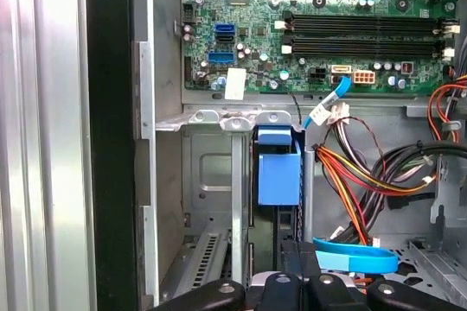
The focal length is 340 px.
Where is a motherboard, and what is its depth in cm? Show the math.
Pixel: (292, 2)
Opposite edges: (182, 3), (456, 3)
Apparent size = 456 - 182 = 274 px
Actual size ≈ 24.2 cm
Depth = focal length · actual size / apparent size = 340 · 24.2 / 274 = 30.0 cm
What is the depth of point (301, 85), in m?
0.308
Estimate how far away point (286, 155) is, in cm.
17.0
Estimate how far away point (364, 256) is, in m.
0.205
